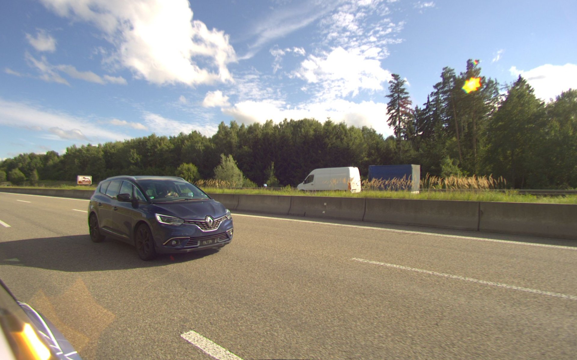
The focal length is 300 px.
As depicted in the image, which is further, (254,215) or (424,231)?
(254,215)

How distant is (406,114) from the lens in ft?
207

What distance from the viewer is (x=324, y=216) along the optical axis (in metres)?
11.7

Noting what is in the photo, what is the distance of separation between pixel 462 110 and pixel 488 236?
217 feet

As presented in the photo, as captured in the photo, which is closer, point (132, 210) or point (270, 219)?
point (132, 210)

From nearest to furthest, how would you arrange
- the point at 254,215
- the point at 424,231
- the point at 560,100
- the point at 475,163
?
1. the point at 424,231
2. the point at 254,215
3. the point at 560,100
4. the point at 475,163

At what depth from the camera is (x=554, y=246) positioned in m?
6.38

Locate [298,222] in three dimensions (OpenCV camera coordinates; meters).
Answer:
(0.53, 1.50, 10.70)

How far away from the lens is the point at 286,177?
73102 millimetres

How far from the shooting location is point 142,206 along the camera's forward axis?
7.49 m

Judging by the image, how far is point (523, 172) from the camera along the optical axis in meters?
47.2

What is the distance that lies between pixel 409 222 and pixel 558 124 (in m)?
45.0

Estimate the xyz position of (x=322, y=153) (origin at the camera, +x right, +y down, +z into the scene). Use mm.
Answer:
(8580, -5650, 67507)

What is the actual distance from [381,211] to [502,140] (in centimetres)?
4931

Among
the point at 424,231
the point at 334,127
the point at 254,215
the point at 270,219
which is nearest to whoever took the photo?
the point at 424,231

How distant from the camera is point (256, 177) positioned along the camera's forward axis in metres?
75.2

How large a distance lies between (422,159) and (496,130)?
17207 mm

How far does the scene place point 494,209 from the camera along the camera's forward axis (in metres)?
8.28

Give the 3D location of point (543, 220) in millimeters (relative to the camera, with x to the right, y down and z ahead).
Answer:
(6583, 1037, 7598)

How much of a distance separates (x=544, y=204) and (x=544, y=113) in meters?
49.8

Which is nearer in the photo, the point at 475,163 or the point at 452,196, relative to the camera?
the point at 452,196

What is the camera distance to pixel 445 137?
206 feet

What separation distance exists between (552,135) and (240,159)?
60579 millimetres
